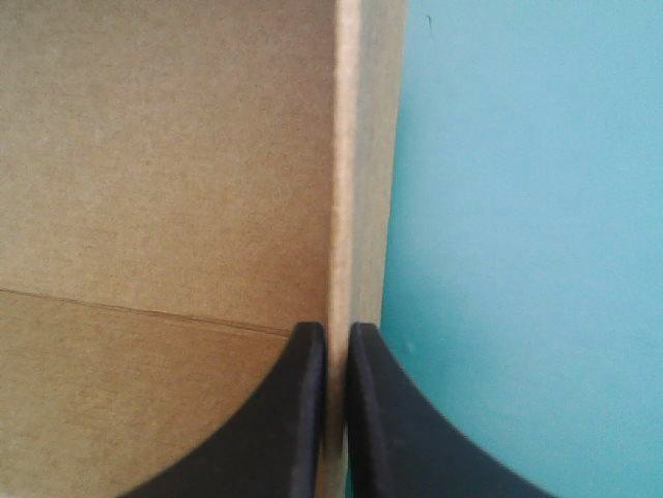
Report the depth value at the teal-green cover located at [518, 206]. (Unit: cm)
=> 24.9 centimetres
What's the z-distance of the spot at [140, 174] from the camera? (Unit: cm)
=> 22.2 centimetres
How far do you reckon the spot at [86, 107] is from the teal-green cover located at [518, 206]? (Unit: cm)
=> 20.1 centimetres
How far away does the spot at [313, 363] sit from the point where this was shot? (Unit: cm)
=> 9.7 centimetres
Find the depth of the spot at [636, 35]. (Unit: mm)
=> 253 millimetres
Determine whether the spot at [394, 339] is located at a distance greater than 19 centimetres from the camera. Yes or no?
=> Yes
